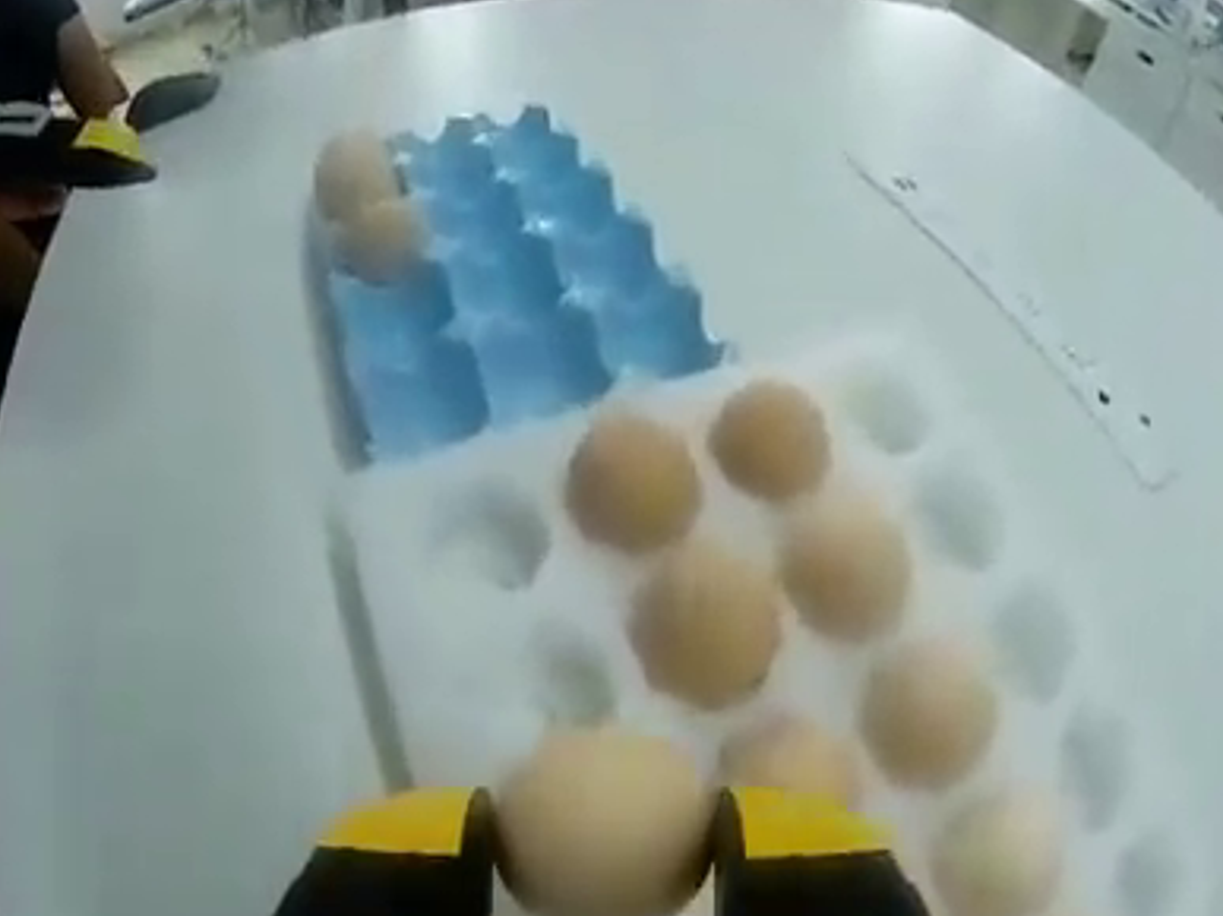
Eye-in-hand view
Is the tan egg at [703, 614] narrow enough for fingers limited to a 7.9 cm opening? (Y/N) Y.
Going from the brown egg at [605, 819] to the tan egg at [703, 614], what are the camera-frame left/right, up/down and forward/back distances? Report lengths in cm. Right by 2.7 cm / up by 1.5 cm / forward by 8.7 cm.
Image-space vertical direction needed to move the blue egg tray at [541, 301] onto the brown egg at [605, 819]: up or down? Down.
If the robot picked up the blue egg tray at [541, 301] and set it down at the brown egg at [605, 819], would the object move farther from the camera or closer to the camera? Closer.
